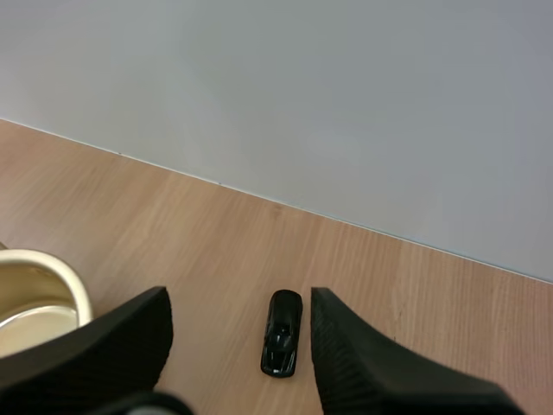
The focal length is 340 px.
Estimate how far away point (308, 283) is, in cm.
30.6
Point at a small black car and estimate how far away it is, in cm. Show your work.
Location: (279, 354)
Edge pixels: (276, 376), (289, 290)
Size in the image = sqrt((289 - 276)^2 + (376 - 290)^2) = 87 px
Physical size: about 6.6 cm
Depth = focal length * physical size / size in the image = 340 * 6.6 / 87 = 25.8 cm
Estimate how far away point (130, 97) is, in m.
0.310
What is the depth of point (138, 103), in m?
0.313
